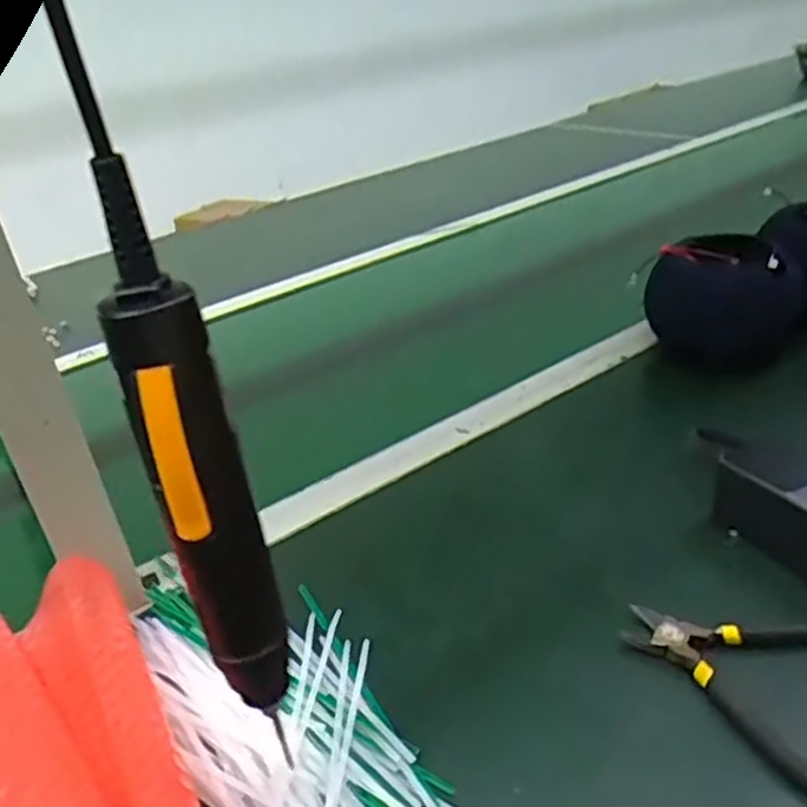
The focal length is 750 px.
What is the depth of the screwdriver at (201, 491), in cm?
26.5
